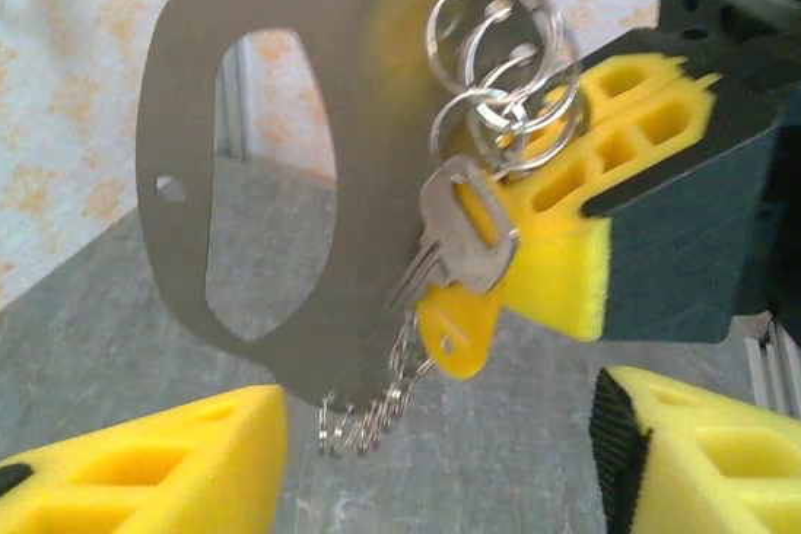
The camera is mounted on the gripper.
- As the gripper's camera sees it, which way, up or down, to aim at the metal plate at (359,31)?
A. up
B. down
- A
- Which direction, left or right, aligns the end effector with the metal plate?
A. left
B. right
- A
- How far are the tips of the gripper jaws from the key?
A. 29 mm
B. 45 mm
- A
- How far is the metal plate beyond where the jaws currently end, along the gripper axis?
A. 15 mm
B. 9 mm
C. 38 mm
D. 24 mm
- C
